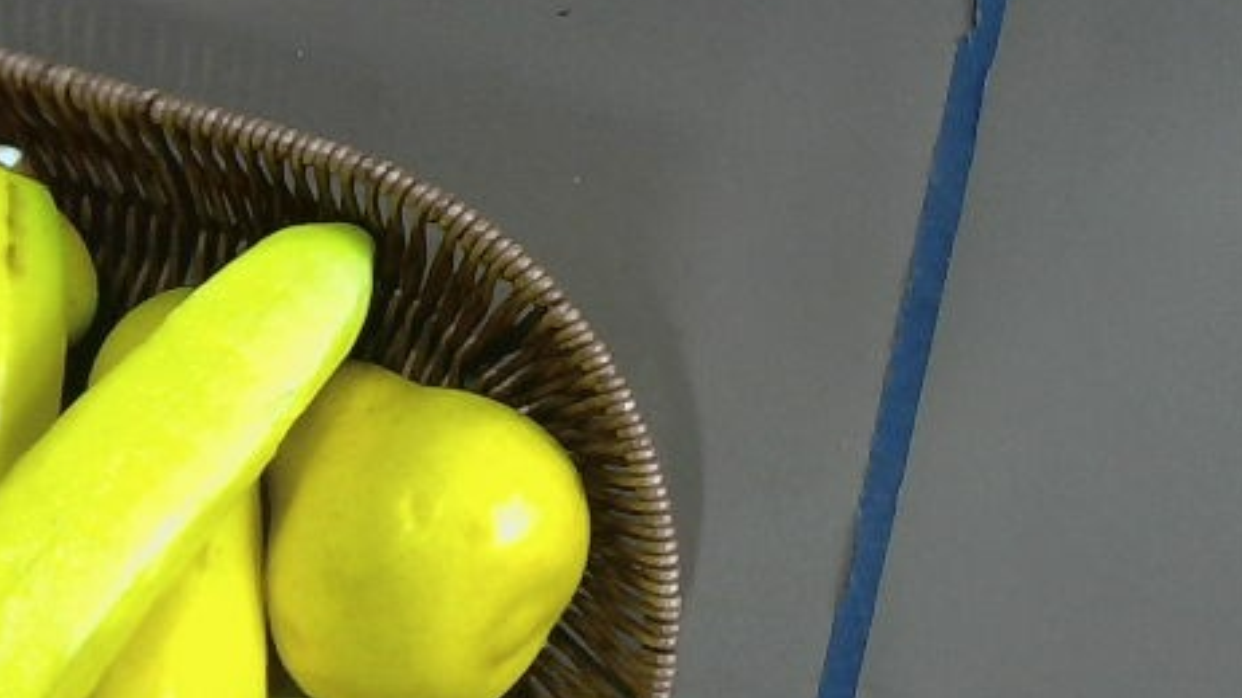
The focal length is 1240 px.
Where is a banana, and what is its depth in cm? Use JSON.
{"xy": [54, 573], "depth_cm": 22.8}
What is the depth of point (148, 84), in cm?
33.8
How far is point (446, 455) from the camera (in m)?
0.28
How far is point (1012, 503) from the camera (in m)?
0.34
